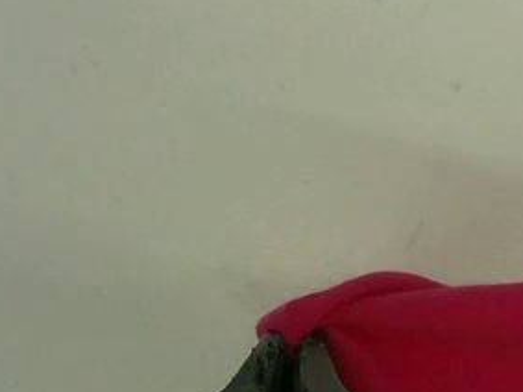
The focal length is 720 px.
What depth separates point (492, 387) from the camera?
30.5cm

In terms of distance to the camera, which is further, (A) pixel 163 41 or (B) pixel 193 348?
(A) pixel 163 41

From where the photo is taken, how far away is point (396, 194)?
353 mm

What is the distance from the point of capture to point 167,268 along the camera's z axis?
37.5cm

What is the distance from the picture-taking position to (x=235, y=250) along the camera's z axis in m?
0.37

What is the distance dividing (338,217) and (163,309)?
0.10 meters

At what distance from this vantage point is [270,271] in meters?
0.36

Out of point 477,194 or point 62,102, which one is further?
point 62,102

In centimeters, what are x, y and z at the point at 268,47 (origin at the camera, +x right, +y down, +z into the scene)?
(0.5, -7.6, 38.3)

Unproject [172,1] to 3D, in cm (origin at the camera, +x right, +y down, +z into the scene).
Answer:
(-4.7, -10.3, 40.1)

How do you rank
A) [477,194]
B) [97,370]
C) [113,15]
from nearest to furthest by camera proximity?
[477,194], [97,370], [113,15]

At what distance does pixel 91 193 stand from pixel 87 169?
0.044 feet

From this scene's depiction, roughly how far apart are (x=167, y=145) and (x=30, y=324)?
0.392ft

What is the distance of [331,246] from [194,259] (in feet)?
0.23

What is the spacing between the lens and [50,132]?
0.41m

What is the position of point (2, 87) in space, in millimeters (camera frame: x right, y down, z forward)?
(-142, -59, 417)

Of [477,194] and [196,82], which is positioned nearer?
[477,194]

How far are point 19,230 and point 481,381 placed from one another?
0.831 ft

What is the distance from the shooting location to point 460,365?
0.30 meters

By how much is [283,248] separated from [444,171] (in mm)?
88

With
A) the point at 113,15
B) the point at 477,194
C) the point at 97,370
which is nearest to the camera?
the point at 477,194

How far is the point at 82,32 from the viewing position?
411 mm

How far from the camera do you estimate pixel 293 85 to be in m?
0.38
